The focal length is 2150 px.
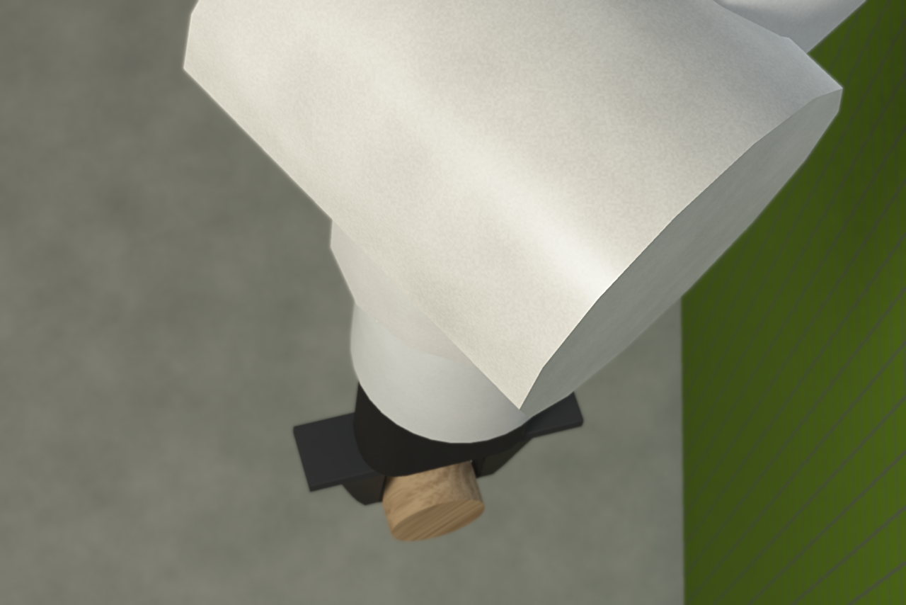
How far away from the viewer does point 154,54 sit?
194.4 cm

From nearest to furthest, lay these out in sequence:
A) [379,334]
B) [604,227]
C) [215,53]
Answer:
[604,227] < [215,53] < [379,334]

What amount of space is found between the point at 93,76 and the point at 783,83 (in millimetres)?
1524

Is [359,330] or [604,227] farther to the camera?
[359,330]

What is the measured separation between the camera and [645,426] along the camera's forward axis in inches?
73.05

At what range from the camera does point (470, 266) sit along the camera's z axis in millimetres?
477

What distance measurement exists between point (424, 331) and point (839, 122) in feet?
2.195

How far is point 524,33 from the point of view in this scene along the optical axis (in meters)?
0.466

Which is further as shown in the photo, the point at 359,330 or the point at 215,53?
the point at 359,330

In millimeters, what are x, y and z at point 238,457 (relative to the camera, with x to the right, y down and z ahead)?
(-184, 133, 1841)

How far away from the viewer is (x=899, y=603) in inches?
39.37

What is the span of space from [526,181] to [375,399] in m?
0.181

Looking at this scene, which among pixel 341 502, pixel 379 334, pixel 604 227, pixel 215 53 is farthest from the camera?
pixel 341 502

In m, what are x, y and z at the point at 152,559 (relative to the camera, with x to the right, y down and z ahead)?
(-0.254, 0.217, 1.815)

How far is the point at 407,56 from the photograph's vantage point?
47.1cm

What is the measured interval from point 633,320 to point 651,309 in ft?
0.034

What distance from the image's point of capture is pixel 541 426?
0.703 m

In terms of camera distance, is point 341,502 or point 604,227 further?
point 341,502

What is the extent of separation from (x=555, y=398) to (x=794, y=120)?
0.096 meters

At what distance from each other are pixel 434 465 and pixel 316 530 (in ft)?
3.771

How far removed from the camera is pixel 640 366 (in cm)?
187.0

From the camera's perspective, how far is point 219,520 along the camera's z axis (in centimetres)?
182.5

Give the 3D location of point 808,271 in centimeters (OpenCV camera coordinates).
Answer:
(20.9, -1.8, 126.1)
